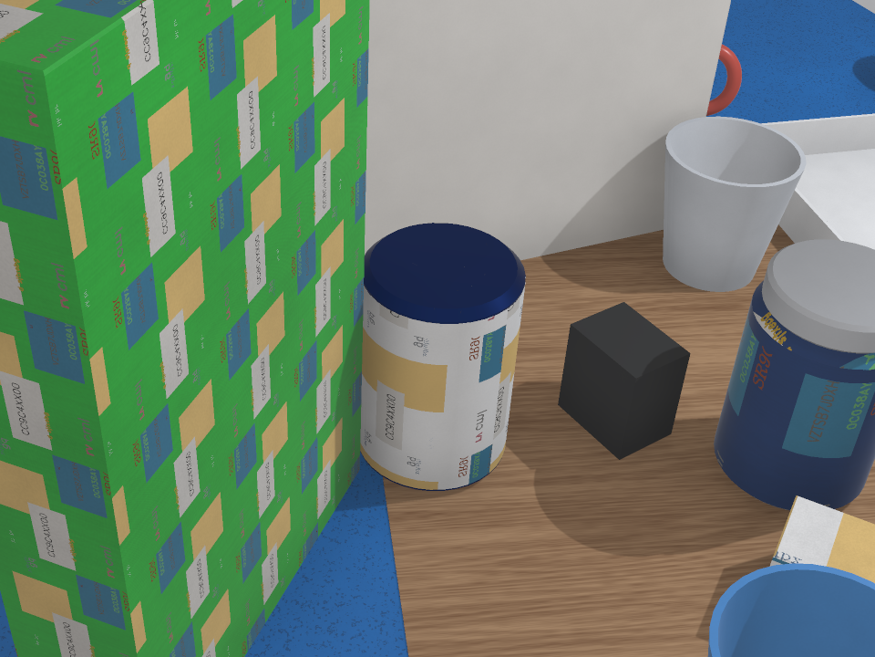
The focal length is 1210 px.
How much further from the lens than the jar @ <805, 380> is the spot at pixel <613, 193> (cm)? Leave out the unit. 20.5
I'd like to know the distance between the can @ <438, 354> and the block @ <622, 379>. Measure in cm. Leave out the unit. 10.6
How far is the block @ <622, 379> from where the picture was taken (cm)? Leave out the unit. 58.1
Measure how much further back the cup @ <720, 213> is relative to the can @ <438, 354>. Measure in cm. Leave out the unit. 15.6
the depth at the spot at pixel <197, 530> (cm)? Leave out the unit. 41.9
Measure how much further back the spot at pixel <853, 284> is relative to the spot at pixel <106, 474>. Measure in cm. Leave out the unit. 18.9
